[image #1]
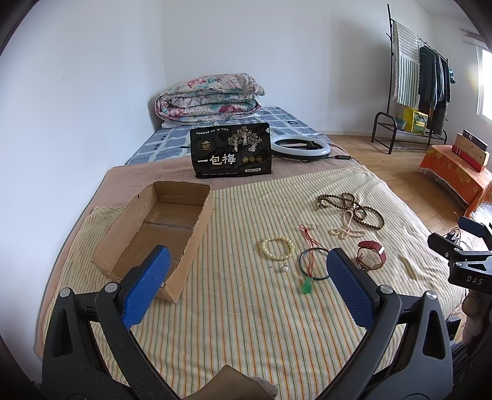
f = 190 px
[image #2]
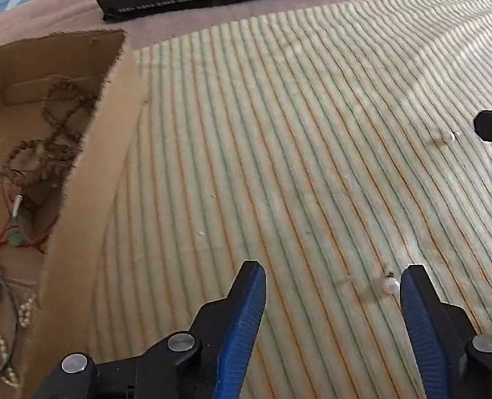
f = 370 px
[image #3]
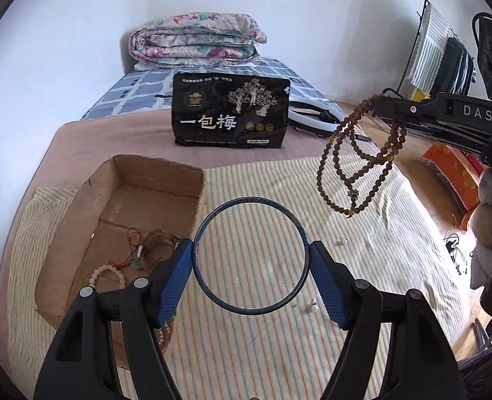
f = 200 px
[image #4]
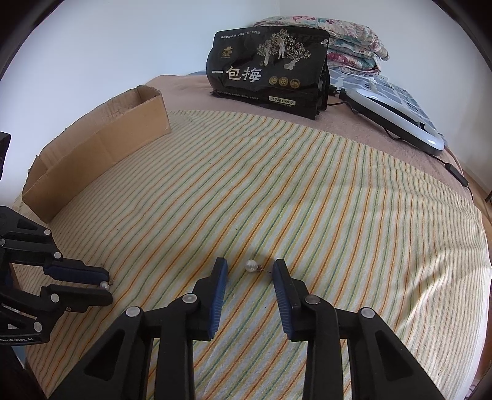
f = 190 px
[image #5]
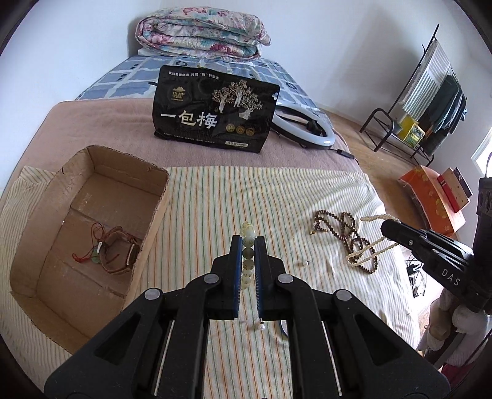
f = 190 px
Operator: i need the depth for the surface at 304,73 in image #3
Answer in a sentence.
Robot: The surface at 304,73 in image #3 sits about 1471 mm away.
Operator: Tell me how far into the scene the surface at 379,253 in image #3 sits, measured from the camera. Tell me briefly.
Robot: Looks like 284 mm.
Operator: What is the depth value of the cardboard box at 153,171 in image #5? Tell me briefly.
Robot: Somewhere near 232 mm.
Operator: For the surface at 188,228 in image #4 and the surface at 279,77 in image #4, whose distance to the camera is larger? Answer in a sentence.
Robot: The more distant is the surface at 279,77 in image #4.
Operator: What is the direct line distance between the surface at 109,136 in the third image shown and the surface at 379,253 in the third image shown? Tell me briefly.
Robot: Close to 625 mm.
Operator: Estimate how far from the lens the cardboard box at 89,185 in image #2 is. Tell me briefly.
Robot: About 186 mm from the camera.
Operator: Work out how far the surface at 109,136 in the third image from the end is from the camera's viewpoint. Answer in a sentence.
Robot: I'd say 396 mm.
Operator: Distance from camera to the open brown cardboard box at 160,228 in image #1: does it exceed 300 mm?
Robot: Yes
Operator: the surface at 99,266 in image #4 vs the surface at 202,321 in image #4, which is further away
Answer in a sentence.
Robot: The surface at 99,266 in image #4 sits farther back.
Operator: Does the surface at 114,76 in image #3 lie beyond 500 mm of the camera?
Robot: Yes
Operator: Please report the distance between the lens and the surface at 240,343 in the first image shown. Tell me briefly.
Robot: 203 mm.
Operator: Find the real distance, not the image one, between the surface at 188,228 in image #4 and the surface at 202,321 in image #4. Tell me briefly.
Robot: Estimated: 89 mm.
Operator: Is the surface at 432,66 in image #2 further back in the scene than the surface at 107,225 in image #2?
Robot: Yes
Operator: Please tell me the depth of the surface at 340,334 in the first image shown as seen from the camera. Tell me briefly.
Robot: 193 mm, roughly.
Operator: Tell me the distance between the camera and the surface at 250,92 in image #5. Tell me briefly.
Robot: Maybe 322 mm.
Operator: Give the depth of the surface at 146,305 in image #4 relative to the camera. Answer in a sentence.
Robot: The camera is 107 mm from the surface at 146,305 in image #4.
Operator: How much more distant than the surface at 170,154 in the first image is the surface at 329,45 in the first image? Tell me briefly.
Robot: Approximately 556 mm.
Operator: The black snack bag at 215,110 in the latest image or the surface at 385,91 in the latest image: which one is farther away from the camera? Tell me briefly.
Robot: Looks like the surface at 385,91 in the latest image.
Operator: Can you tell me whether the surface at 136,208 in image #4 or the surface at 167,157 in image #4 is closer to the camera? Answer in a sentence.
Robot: That's the surface at 136,208 in image #4.
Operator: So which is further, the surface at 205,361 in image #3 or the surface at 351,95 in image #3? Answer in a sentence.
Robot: The farther one is the surface at 351,95 in image #3.
